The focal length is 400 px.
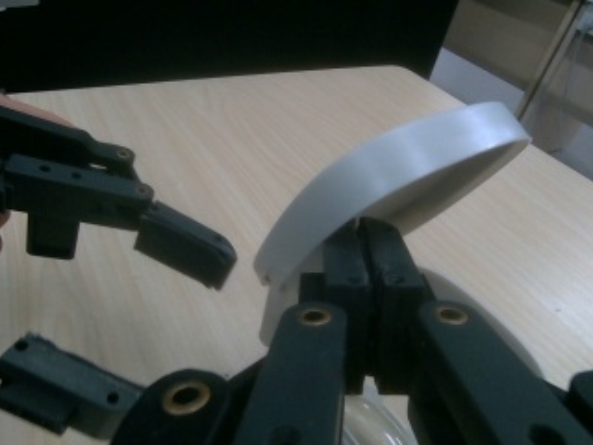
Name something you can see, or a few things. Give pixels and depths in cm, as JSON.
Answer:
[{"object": "raised lid", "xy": [391, 182], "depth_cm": 9.0}]

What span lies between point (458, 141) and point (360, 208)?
0.094 feet

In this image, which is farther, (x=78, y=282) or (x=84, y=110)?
(x=84, y=110)

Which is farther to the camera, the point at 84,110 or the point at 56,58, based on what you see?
the point at 56,58

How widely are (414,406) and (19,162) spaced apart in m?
0.149

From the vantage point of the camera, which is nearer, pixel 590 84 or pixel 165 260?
pixel 165 260

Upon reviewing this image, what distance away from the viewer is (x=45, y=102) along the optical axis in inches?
15.98

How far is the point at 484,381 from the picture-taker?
0.053 meters

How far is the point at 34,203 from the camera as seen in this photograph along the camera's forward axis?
146 mm

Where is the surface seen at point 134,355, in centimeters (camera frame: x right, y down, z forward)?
(-8.8, 7.2, 22.5)

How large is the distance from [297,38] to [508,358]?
3.700 ft

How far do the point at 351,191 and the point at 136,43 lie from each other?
90.5 cm

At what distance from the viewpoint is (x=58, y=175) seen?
0.147m

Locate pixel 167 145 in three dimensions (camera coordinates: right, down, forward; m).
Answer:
(-0.119, -0.072, 0.383)

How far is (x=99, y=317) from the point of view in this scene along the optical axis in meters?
0.240

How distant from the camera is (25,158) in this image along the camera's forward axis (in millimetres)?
148

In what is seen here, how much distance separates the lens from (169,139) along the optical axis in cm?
38.8

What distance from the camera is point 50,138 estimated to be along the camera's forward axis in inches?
6.19
